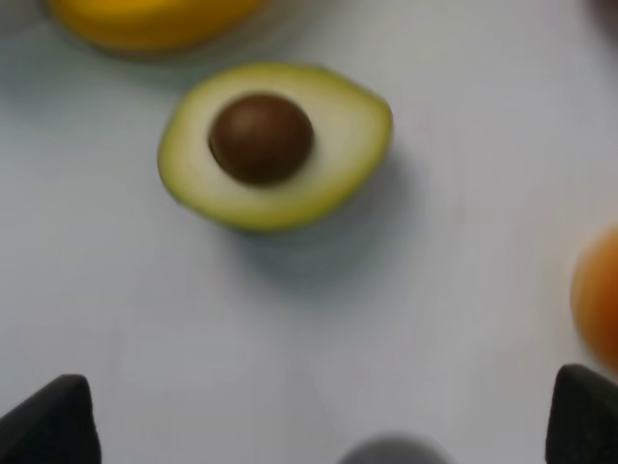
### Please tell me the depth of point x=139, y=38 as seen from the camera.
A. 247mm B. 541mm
A. 247mm

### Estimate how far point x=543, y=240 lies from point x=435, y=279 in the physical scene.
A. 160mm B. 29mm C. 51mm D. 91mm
C. 51mm

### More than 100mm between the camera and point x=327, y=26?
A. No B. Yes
B. Yes

